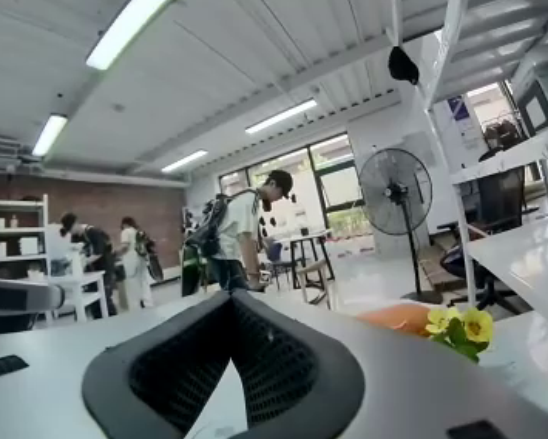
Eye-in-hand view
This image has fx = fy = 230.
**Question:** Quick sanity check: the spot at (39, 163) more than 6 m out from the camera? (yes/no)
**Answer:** No.

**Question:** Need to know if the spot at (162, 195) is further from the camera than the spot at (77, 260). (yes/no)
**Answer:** Yes.

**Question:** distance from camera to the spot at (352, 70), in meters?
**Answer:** Around 3.06 m.

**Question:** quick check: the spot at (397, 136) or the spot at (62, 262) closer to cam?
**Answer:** The spot at (62, 262).

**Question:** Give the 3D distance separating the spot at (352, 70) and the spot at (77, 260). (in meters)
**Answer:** Around 4.31 m.

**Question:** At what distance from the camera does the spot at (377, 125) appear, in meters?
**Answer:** Around 4.13 m.

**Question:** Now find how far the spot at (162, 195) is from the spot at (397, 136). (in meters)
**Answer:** Around 5.28 m.

